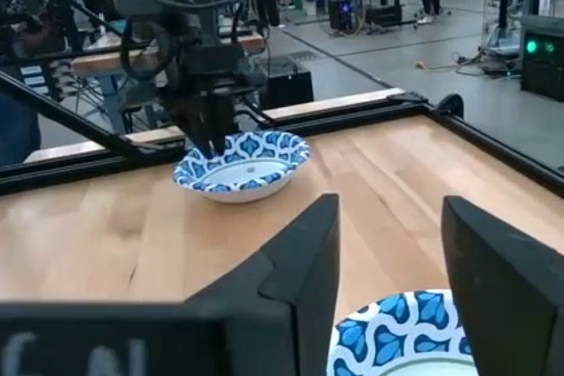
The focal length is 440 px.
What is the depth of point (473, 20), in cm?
540.3
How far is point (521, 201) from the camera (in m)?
0.507
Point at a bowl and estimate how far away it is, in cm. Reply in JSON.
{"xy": [231, 171], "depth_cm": 62.7}
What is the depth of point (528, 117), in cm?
298.0
